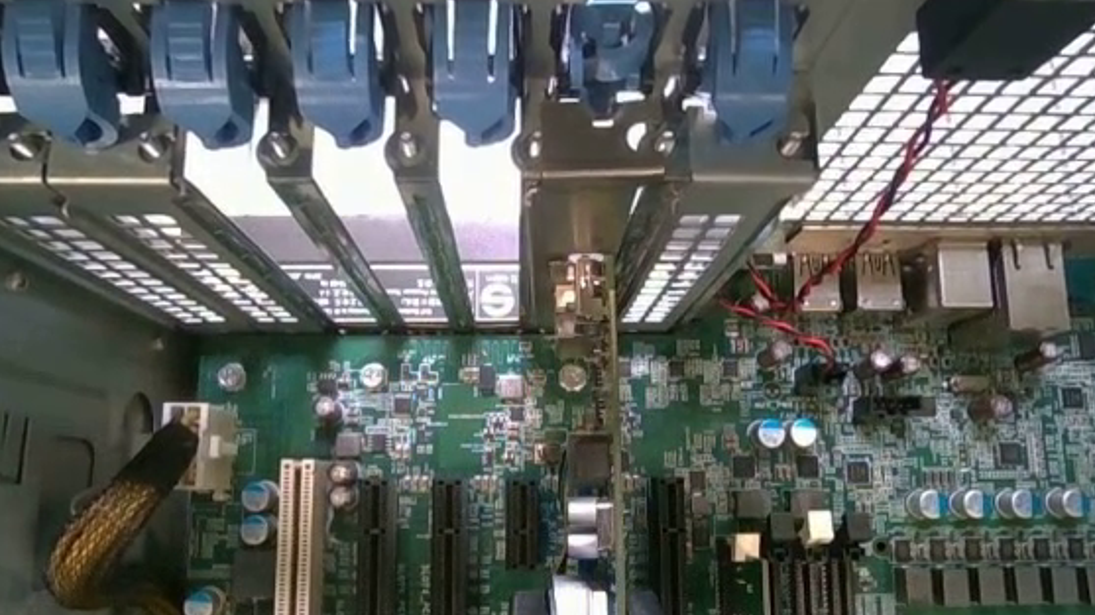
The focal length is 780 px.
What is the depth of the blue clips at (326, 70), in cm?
10.9
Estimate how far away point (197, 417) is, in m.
0.204
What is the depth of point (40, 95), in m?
0.111
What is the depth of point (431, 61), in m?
0.116
